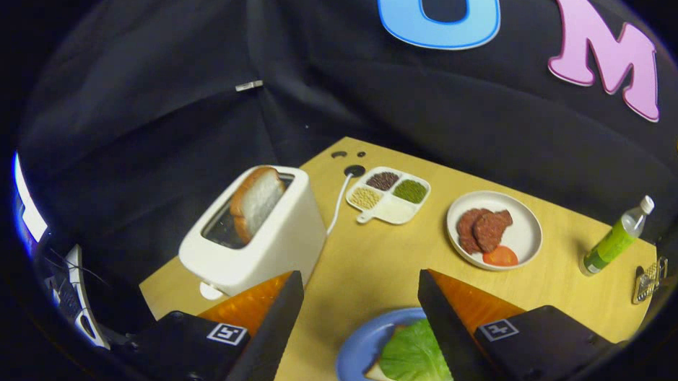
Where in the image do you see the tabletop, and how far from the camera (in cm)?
[370,268], 37.3 cm

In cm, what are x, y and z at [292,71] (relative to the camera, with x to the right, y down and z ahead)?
(-17.5, -47.9, 73.3)

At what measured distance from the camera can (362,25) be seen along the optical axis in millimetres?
481

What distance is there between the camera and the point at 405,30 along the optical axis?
1.394ft

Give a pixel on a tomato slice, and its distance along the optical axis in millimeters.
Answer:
[500,256], 333 millimeters

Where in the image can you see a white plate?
(526, 233)

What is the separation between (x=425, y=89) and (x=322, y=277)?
537 mm

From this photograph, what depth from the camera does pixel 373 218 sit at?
46.6cm

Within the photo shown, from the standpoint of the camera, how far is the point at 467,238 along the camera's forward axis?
0.37 meters

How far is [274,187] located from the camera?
0.975ft

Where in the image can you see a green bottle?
(614, 239)

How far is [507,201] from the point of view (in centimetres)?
41.5

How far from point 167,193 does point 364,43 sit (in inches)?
32.50

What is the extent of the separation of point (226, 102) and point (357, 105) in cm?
46.2

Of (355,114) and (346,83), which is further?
(355,114)

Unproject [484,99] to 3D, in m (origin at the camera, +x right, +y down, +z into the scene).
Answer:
(0.330, -0.240, 0.431)

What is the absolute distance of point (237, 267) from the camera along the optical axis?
22.4 cm

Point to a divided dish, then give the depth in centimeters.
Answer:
(390, 195), 48.8 centimeters

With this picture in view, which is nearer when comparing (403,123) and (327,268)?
(327,268)

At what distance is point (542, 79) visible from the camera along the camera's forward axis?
0.30m

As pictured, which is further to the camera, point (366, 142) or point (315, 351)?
point (366, 142)

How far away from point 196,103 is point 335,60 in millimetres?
478
